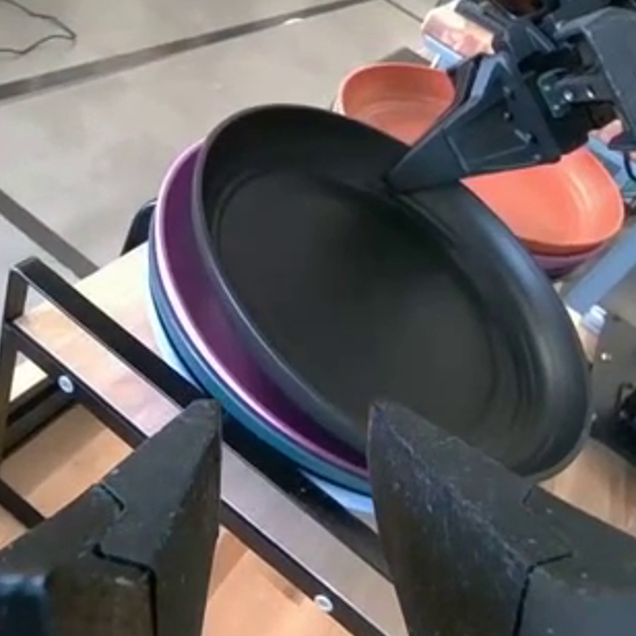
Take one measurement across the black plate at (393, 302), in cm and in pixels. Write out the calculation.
True size ≈ 19.2 cm
Edge pixels: (216, 130), (555, 469)
Apparent size = √((555 − 216)² + (469 − 130)²) = 479 px
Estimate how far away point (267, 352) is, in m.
0.228
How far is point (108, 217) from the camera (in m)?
1.970
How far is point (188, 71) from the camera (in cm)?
288.1
